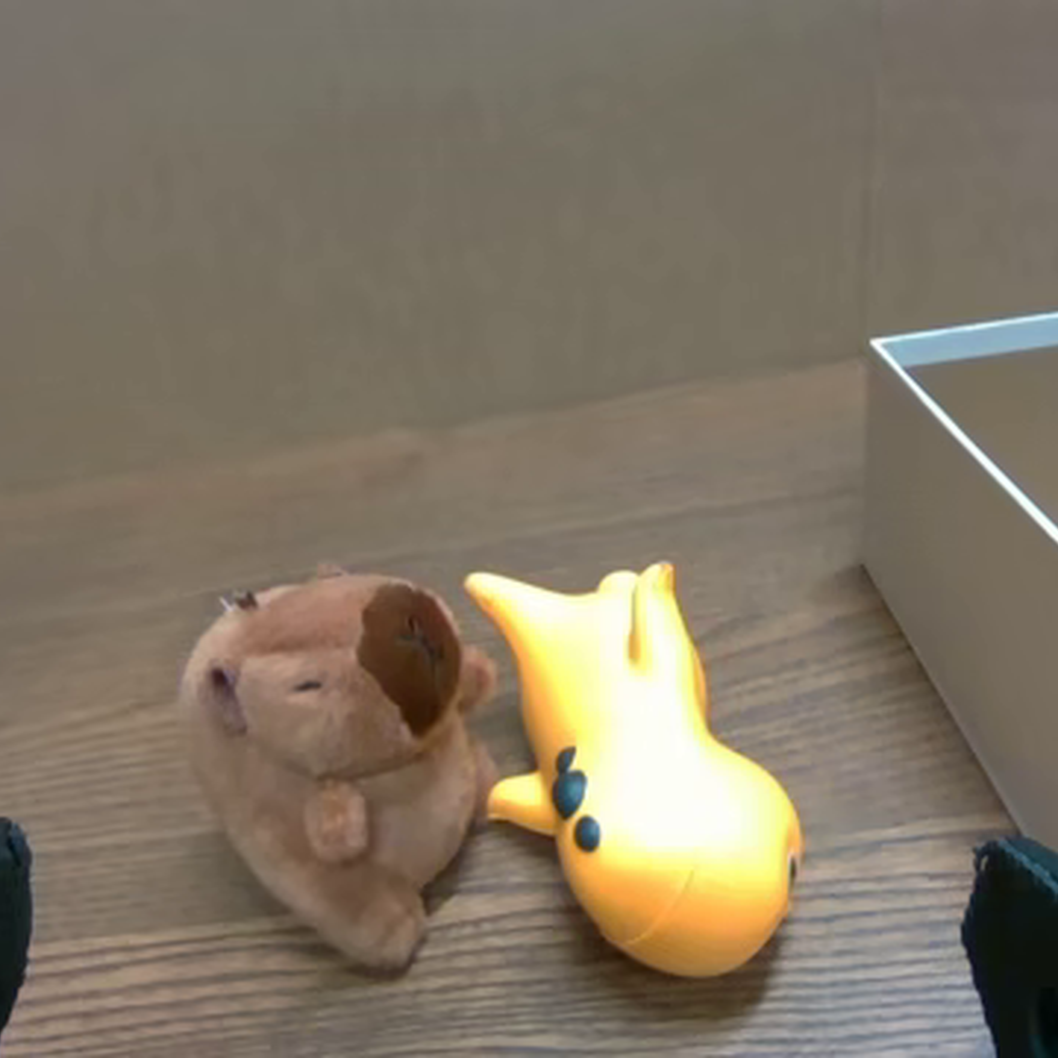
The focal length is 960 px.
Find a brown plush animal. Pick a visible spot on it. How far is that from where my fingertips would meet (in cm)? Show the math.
Where the fingertips would meet: at (500, 870), depth ≈ 9.5 cm
Brown plush animal: at (333, 686), depth ≈ 24.7 cm
Ahead = object depth - fingertip depth = 24.7 - 9.5 = 15.2 cm
Right of the fingertips ≈ -4.5 cm
Down from the fingertips ≈ 0.6 cm
Straight-line distance = √(ahead² + right² + down²) = √(15.2² + (-4.5)² + 0.6²) = 15.9 cm
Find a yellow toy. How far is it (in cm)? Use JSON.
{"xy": [665, 812], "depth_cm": 23.9}
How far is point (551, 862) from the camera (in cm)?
30.3
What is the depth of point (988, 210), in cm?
56.4
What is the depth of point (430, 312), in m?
0.580
